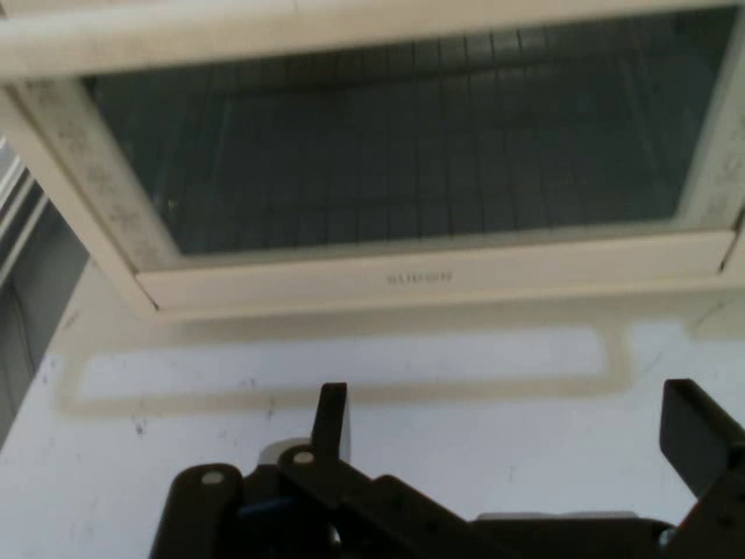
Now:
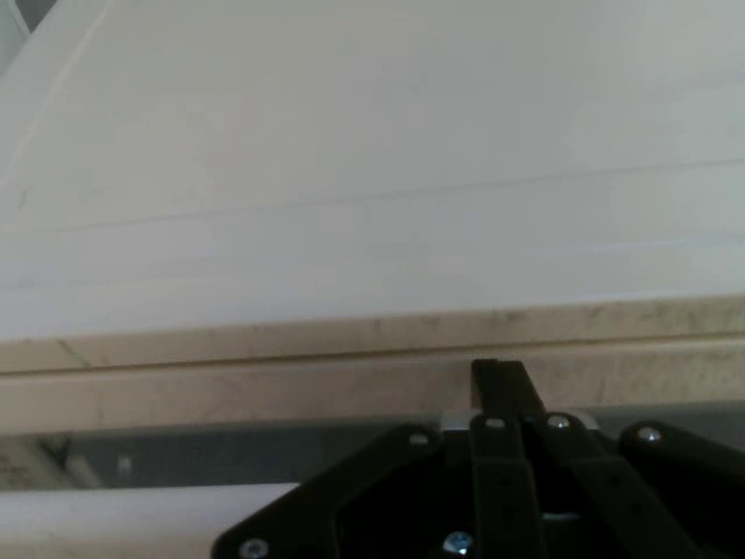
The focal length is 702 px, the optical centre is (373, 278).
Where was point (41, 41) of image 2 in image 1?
out of view
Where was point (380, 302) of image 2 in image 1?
out of view
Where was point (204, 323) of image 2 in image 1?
out of view
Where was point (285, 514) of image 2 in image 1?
on the gripper
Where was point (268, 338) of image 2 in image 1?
out of view
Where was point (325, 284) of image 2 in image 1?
out of view
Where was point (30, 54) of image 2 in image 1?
out of view
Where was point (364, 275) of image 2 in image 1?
out of view
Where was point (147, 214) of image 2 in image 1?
out of view
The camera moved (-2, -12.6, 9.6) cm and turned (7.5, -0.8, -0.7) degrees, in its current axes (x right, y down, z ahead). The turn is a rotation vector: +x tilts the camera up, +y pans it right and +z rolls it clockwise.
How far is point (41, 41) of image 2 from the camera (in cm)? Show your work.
In image 1: out of view, so can't triangulate
Depth ≈ 36.9 cm
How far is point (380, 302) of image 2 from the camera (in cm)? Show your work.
In image 1: out of view, so can't triangulate
Depth ≈ 20.7 cm
